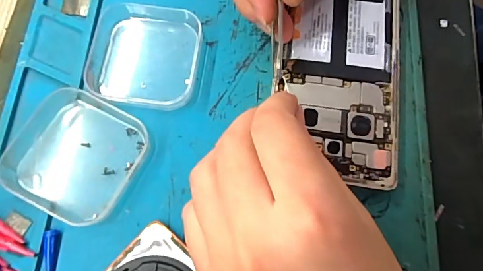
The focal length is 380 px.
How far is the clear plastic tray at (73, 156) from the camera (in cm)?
21.1
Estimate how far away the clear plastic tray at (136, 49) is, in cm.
23.4
